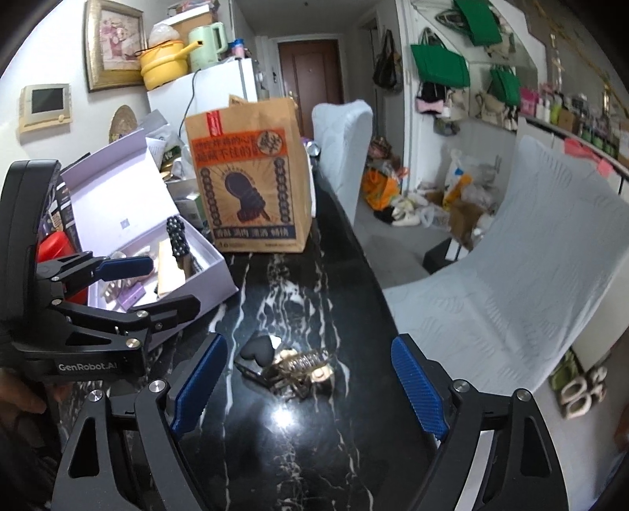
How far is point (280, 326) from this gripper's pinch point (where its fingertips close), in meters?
0.155

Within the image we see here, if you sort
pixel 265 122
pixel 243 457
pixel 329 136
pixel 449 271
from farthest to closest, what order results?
pixel 329 136 → pixel 449 271 → pixel 265 122 → pixel 243 457

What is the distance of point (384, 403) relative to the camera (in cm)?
19.4

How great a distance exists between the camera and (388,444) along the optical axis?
163 mm

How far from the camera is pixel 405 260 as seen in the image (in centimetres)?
142.8

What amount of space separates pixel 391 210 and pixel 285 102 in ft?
5.652

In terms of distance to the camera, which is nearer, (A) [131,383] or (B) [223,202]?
(A) [131,383]

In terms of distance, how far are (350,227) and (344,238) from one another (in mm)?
35

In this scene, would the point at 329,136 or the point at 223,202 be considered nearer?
the point at 223,202

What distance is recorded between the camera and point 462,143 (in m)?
1.575

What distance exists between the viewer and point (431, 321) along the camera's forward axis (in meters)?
0.554

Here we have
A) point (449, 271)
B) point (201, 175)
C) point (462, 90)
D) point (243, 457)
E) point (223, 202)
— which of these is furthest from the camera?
point (462, 90)

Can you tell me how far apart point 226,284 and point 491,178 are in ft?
6.947

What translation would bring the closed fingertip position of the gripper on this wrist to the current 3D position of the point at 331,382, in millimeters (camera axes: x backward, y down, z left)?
(-89, 75, -20)

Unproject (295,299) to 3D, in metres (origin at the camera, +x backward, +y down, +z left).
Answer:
(-0.308, 0.039, 0.018)

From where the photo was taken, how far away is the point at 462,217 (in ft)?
4.610

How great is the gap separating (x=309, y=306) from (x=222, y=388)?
5.65 inches

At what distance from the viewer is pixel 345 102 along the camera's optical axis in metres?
3.053

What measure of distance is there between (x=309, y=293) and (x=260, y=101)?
25.2 cm

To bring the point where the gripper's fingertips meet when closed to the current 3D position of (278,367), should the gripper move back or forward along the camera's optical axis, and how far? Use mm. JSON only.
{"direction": "forward", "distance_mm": 73}

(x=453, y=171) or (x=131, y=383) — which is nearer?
(x=131, y=383)

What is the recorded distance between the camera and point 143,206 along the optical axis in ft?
1.280

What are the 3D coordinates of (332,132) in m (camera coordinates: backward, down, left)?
(-0.715, -0.455, -0.077)

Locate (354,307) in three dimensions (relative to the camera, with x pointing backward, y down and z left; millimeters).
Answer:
(-288, 48, -54)

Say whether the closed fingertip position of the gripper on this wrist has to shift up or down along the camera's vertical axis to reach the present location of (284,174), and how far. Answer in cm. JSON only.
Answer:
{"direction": "up", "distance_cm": 16.1}

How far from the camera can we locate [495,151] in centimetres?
136.7
